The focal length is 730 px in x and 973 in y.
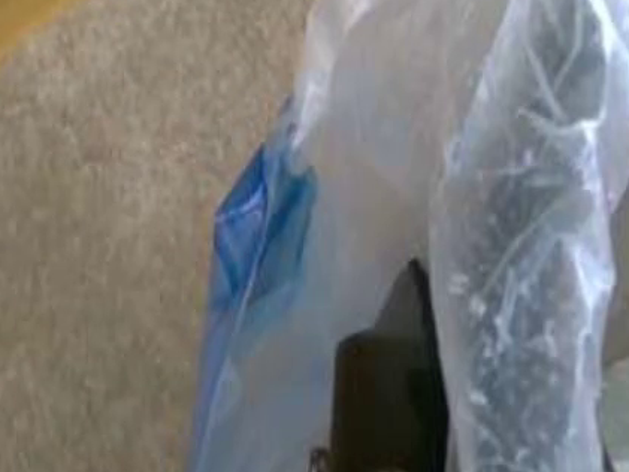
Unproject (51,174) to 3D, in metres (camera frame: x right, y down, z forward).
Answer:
(-0.167, -0.029, 0.483)

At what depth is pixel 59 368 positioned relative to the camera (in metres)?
0.439

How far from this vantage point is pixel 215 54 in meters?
0.541

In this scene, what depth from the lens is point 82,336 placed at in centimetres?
44.9

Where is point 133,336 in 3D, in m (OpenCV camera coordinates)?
(-0.111, 0.047, 0.455)

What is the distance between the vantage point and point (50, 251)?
46.4 cm

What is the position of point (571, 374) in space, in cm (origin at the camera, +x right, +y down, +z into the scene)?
(3.3, 1.3, 9.1)

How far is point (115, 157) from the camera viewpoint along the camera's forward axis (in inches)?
19.52

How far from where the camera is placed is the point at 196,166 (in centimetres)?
50.6

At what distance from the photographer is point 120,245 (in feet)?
1.554

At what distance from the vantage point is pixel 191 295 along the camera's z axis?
47.2 cm

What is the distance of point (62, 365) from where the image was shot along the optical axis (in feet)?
1.444
